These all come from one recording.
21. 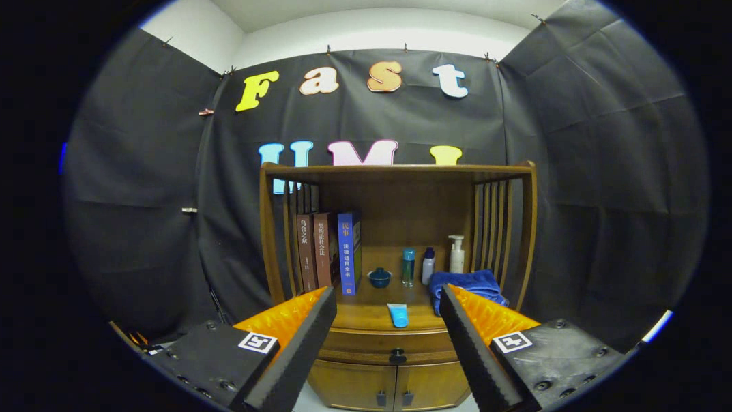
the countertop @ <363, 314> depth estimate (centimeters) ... 48
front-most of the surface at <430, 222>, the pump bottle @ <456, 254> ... pump bottle @ <456, 254>
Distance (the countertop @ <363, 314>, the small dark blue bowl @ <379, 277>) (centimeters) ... 15
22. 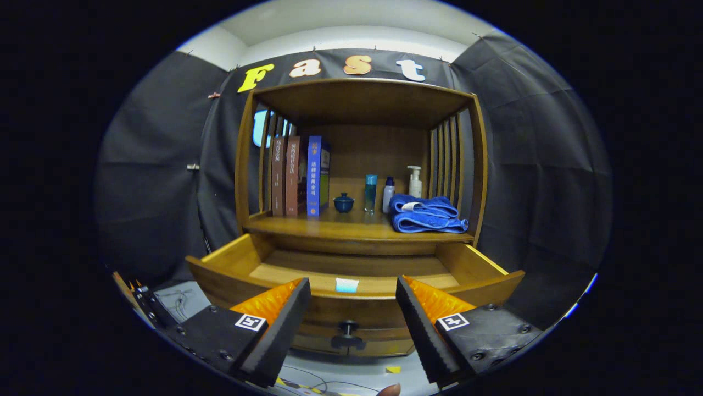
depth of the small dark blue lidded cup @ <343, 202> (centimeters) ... 55
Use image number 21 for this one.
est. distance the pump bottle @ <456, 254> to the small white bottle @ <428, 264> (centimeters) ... 9
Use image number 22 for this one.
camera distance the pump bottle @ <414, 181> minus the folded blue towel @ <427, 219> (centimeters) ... 19
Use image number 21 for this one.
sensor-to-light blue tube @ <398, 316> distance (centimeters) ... 43
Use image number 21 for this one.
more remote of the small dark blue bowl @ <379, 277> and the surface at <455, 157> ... surface at <455, 157>
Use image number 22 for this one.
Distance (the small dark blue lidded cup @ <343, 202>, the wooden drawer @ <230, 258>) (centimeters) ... 37
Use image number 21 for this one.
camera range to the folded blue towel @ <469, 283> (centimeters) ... 48
